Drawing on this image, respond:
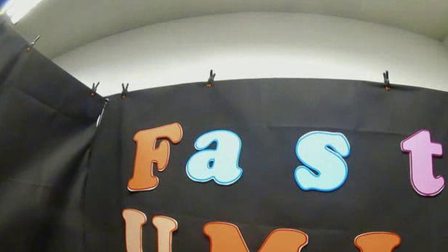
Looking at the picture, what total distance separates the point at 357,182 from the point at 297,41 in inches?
58.64

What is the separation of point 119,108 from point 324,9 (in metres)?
1.957

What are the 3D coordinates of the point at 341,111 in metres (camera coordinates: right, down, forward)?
(0.429, -0.081, 0.823)

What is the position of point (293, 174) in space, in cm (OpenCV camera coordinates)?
(22.6, 18.1, 74.7)

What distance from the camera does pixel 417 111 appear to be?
72.6 centimetres

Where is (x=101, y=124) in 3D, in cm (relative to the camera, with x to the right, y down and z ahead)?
(-71.8, -5.0, 127.7)

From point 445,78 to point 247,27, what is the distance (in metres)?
1.767

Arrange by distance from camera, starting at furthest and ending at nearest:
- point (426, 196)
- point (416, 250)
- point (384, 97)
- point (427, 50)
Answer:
point (427, 50)
point (384, 97)
point (426, 196)
point (416, 250)

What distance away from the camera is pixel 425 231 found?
1.612 ft

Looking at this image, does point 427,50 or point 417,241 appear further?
point 427,50

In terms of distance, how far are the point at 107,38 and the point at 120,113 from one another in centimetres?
190.9

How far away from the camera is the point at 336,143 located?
755 millimetres

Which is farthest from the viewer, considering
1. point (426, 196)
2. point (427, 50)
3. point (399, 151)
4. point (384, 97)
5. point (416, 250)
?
point (427, 50)

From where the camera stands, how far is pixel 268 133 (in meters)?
0.861

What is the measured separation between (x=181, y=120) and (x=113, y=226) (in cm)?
62.3

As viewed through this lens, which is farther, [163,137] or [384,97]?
[163,137]

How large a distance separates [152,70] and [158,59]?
0.139 meters

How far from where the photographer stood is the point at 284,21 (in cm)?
192.7

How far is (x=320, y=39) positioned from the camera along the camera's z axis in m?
1.743

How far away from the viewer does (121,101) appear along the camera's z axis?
1.321 metres

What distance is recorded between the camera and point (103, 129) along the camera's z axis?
124.6 cm

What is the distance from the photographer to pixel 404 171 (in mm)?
628

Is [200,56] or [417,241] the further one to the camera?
[200,56]
